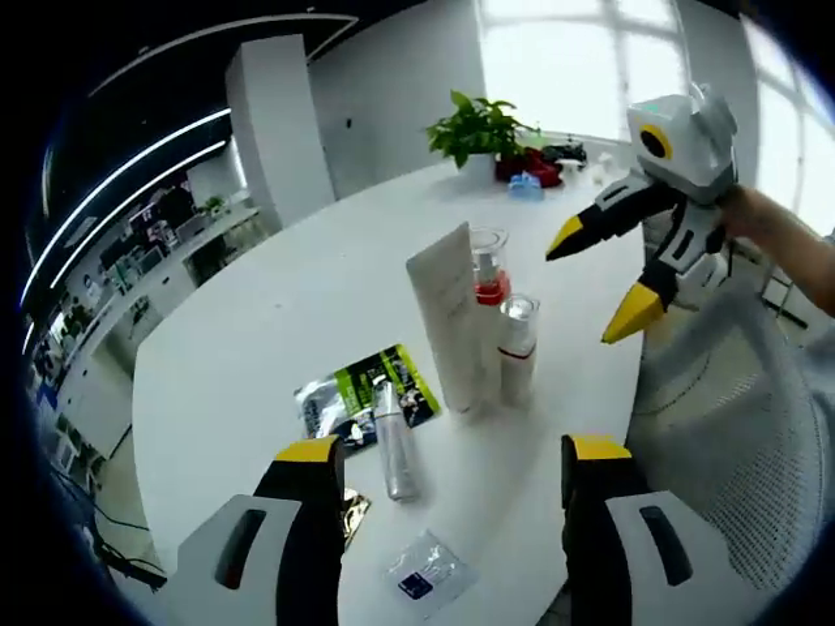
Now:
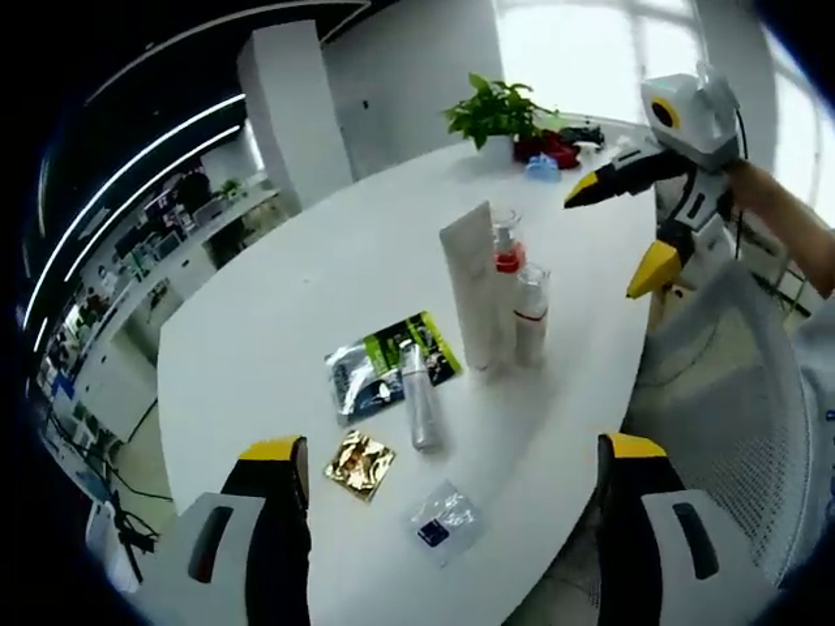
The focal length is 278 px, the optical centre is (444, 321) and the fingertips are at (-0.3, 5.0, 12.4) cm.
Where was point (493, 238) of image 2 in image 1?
[473, 266]
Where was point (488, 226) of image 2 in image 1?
[467, 252]
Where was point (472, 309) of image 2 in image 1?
[448, 347]
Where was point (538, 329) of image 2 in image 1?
[524, 366]
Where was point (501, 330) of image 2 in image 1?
[484, 368]
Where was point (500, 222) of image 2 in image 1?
[481, 247]
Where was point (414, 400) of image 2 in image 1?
[387, 445]
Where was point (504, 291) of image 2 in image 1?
[486, 325]
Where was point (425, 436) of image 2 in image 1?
[400, 487]
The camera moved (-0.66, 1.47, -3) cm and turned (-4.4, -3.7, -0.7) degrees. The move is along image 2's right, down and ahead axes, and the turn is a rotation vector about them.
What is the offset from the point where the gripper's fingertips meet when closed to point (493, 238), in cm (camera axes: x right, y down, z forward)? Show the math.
Same point in image 1: (473, 266)
Lens distortion: small
With the camera's turn undone = (473, 266) rotated by (4.4, 3.7, 0.7) degrees = (493, 243)
Shift in y = 243 - 238 = 5 px, too small to triangulate
Depth ≈ 21.2 cm
Right of the camera ≈ 4.0 cm
Down from the camera ≈ -6.7 cm
Offset = (right, down, depth) - fingertips = (4.0, -6.7, 21.2) - (-0.3, 5.0, 12.4) = (4.3, -11.7, 8.8) cm
Would the fingertips close on that exact spot? no
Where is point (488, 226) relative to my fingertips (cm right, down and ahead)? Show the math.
Same point in image 1: (467, 252)
Lens distortion: small
With the camera's turn undone = (467, 252) rotated by (4.4, 3.7, 0.7) degrees = (487, 229)
Shift in y = 229 - 226 = 3 px, too small to triangulate
Depth ≈ 19.9 cm
Right of the camera ≈ 3.3 cm
Down from the camera ≈ -7.2 cm
Offset = (right, down, depth) - fingertips = (3.3, -7.2, 19.9) - (-0.3, 5.0, 12.4) = (3.6, -12.2, 7.5) cm
Would the fingertips close on that exact spot? no
